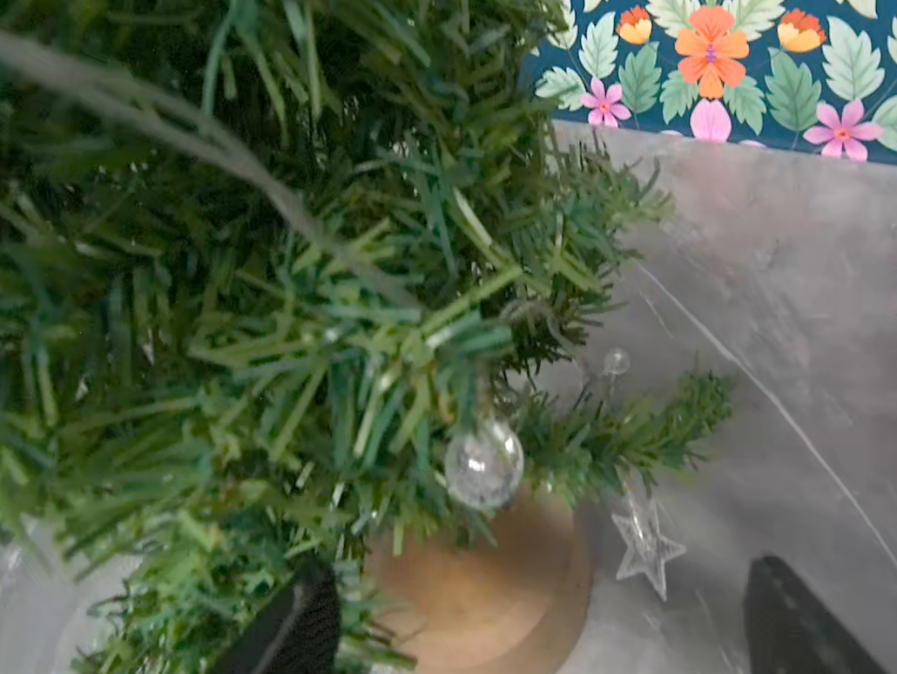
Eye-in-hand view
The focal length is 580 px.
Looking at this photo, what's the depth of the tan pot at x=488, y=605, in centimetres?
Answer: 27.1 cm.
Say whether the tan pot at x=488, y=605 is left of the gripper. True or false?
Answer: True
